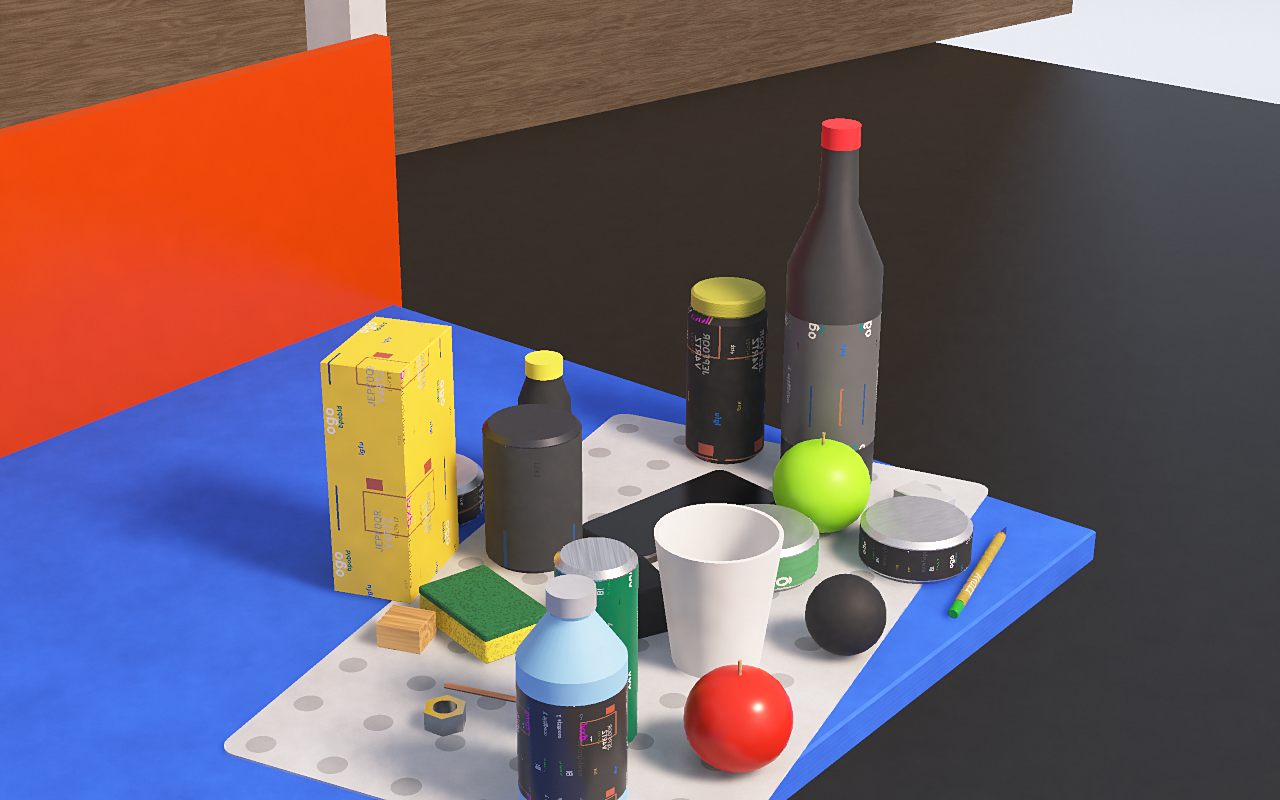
* **the jar near x=726, y=370 distance to camera:** 167 cm
* **distance camera to the can near x=915, y=539:** 151 cm
* **distance from the can near x=915, y=539 to the jar near x=726, y=370:** 24 cm
